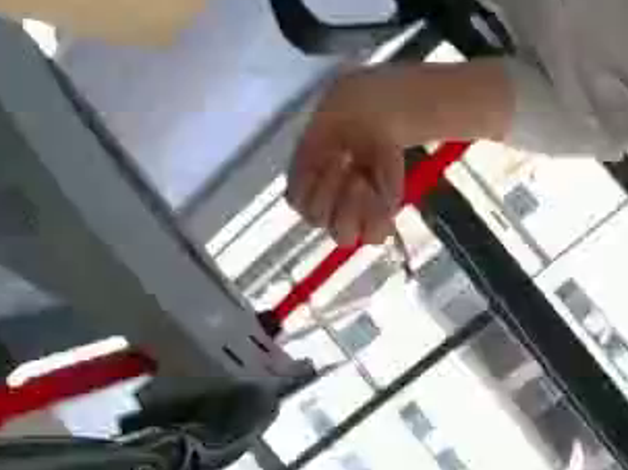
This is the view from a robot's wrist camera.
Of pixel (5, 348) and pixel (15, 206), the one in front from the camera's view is pixel (15, 206).
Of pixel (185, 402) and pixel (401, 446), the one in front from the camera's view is pixel (185, 402).
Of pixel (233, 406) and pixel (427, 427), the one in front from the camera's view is pixel (233, 406).
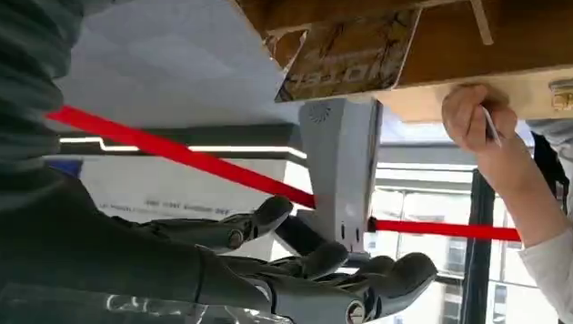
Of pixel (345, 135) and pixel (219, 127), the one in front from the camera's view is pixel (345, 135).
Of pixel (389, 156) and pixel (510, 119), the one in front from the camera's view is pixel (510, 119).
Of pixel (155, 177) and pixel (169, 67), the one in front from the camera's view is pixel (169, 67).
